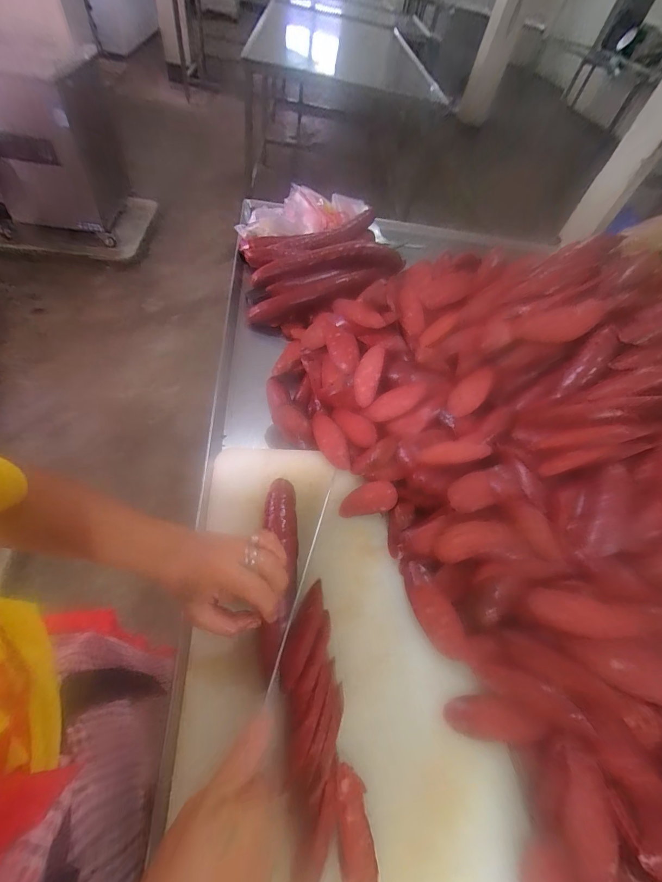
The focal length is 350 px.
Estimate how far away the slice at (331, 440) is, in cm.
47.7
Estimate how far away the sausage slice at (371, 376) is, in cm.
48.9
